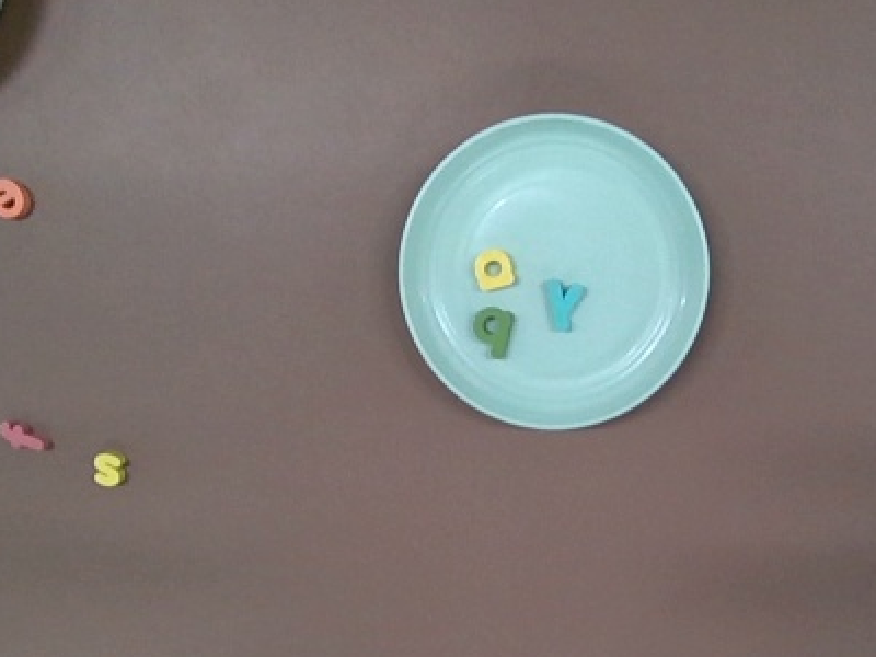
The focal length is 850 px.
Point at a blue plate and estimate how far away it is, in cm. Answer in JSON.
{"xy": [563, 191], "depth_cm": 54.8}
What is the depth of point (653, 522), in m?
0.603
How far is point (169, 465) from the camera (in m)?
0.614
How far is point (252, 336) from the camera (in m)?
0.587
